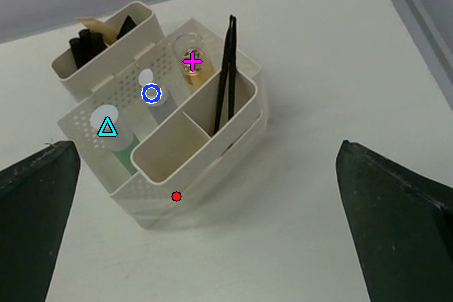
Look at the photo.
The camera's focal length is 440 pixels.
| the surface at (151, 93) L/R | Left |
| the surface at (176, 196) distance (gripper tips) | 26.5 cm |
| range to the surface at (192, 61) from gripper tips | 33.0 cm |
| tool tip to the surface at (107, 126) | 29.1 cm |
